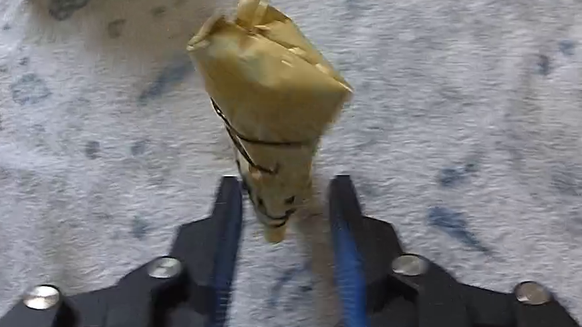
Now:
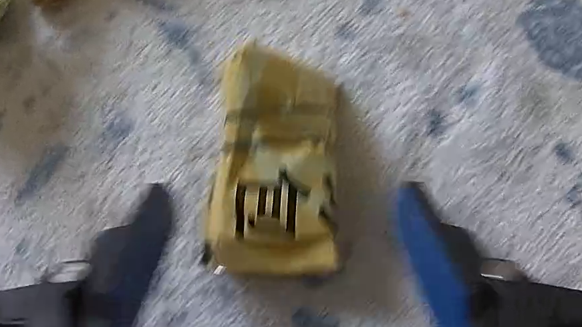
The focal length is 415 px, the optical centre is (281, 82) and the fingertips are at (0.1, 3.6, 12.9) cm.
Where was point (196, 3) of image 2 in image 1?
out of view
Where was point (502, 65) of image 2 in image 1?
out of view
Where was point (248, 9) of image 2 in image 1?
out of view
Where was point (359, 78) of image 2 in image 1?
[485, 21]
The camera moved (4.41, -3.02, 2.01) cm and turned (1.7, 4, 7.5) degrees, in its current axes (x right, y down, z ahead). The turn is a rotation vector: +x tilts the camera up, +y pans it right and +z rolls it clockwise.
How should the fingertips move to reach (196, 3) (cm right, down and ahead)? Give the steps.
Match in image 1: out of view, so can't triangulate
Estimated depth ≈ 17.7 cm
Right of the camera ≈ -3.7 cm
Down from the camera ≈ -3.5 cm
From the fingertips = (right, down, depth) - fingertips = (-3.7, -3.5, 17.7) - (0.1, 3.6, 12.9) = (-3.8, -7.1, 4.8) cm
Between the fingers? no
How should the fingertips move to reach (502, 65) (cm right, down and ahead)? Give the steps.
Match in image 1: out of view, so can't triangulate
Estimated depth ≈ 13.7 cm
Right of the camera ≈ 8.2 cm
Down from the camera ≈ -0.6 cm
From the fingertips = (right, down, depth) - fingertips = (8.2, -0.6, 13.7) - (0.1, 3.6, 12.9) = (8.1, -4.2, 0.8) cm
Between the fingers? no
